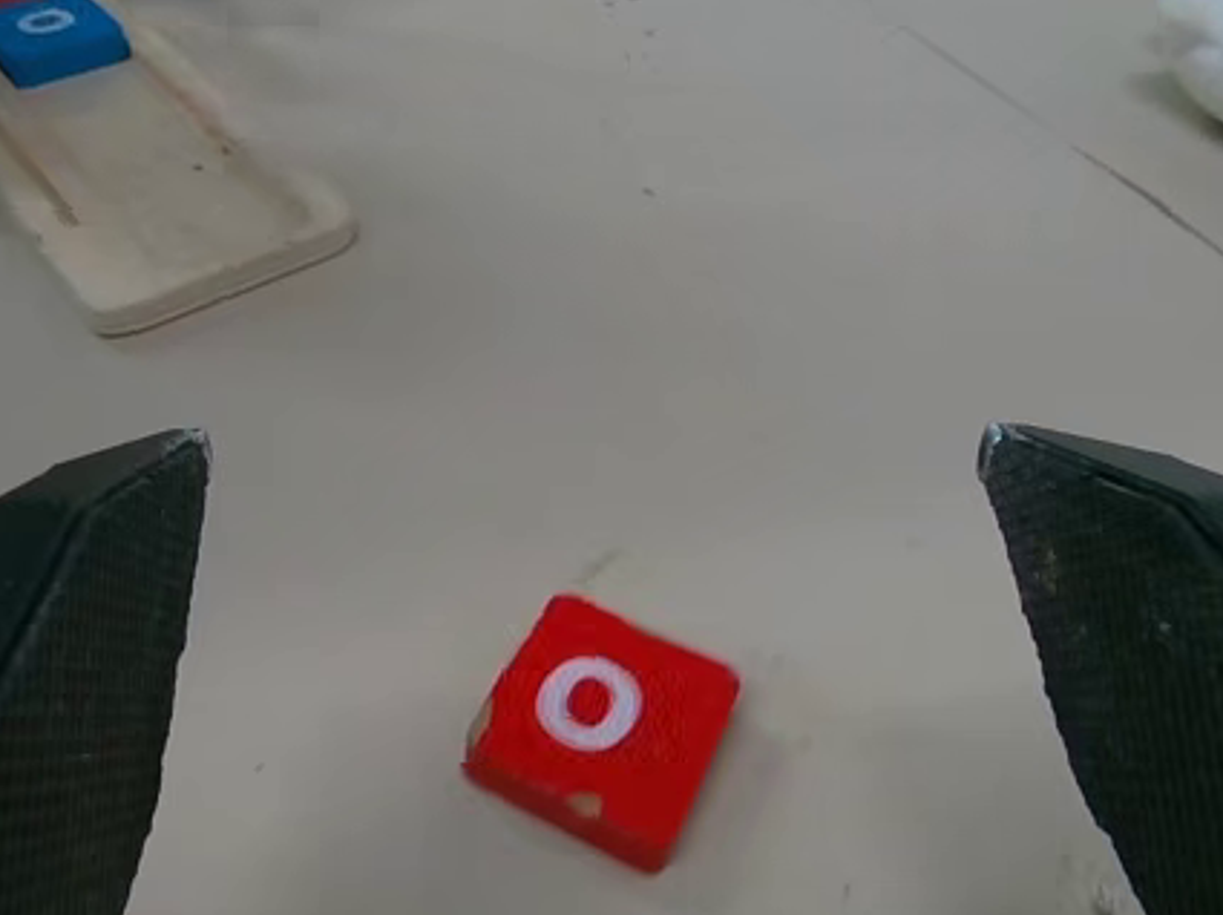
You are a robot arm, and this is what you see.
The breadth of the red tile at (597, 735) is about 1.2 inches.
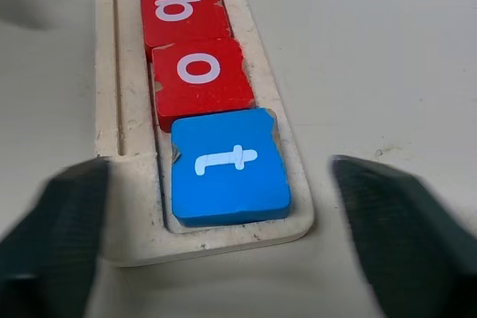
The breadth of the blue tile at (229, 180) is about 1.2 inches.
